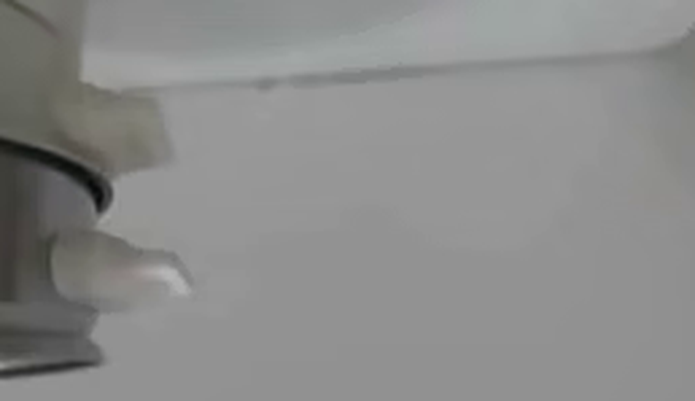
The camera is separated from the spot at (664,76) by 28.2 inches.
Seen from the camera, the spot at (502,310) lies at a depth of 26.6 inches.
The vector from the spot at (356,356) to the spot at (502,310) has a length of 4.5 inches.
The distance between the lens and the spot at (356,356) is 26.1 inches.
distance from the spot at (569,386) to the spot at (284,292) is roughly 8.7 inches
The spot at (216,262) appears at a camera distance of 26.4 inches.
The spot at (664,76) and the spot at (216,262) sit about 15.2 inches from each other.
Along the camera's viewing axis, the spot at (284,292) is 26.3 inches out.
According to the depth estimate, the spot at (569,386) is 26.3 inches from the camera.
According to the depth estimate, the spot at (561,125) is 27.8 inches from the camera.
